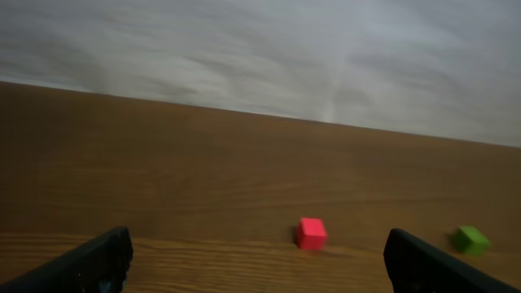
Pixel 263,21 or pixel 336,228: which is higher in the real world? Pixel 263,21 is higher.
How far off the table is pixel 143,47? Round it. Its height is 12 cm.
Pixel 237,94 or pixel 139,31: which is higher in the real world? Pixel 139,31 is higher.
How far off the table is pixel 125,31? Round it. Its height is 14 cm.
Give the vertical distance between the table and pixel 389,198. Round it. Its height is 0 cm.
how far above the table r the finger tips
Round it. The tips are 17 cm up.
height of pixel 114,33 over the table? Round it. It's 14 cm up.
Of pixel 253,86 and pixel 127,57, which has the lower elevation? Pixel 253,86 is lower.
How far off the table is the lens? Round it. The camera is at 25 cm.
